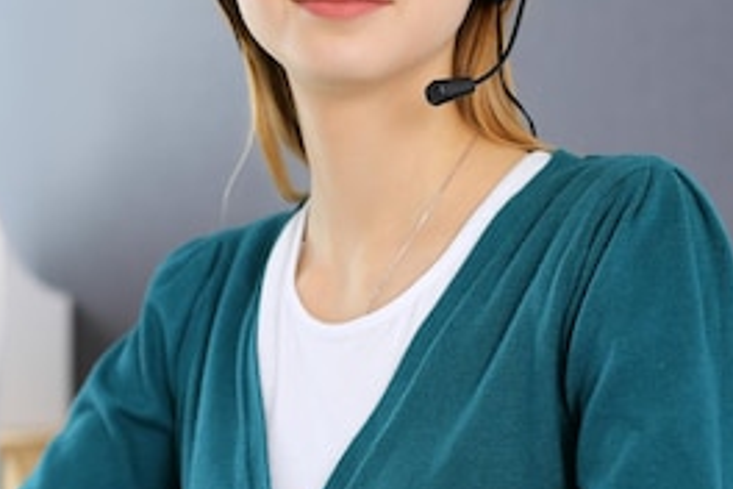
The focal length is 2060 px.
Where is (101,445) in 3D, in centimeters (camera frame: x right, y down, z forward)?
(-18, 14, 139)

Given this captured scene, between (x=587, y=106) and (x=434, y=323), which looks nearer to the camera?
(x=434, y=323)

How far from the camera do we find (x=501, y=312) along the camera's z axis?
1192 millimetres

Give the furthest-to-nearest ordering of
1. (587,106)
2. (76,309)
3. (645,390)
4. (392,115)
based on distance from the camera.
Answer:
1. (76,309)
2. (587,106)
3. (392,115)
4. (645,390)

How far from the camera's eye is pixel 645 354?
1099mm

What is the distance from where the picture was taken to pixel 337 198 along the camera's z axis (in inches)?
52.0

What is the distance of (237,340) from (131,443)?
12cm

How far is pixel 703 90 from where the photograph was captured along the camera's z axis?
249 centimetres

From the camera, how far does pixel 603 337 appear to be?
1.12 meters

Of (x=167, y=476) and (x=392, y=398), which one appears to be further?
(x=167, y=476)

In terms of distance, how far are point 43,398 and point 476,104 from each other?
1.92 meters

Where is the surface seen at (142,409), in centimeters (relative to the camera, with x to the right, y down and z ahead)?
(-15, 11, 138)

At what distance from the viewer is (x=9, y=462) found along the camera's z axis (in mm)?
2886

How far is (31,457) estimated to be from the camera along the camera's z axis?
115 inches

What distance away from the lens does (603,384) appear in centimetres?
110

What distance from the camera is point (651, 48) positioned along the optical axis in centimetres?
255

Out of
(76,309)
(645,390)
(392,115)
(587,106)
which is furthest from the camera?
(76,309)

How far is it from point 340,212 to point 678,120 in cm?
126

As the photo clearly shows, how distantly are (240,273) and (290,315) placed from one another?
0.26 ft

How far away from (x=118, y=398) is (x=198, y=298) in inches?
3.4

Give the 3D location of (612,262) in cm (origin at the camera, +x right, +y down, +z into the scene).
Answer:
(13, 1, 114)

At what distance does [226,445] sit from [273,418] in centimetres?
4

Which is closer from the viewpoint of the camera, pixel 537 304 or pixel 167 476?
pixel 537 304
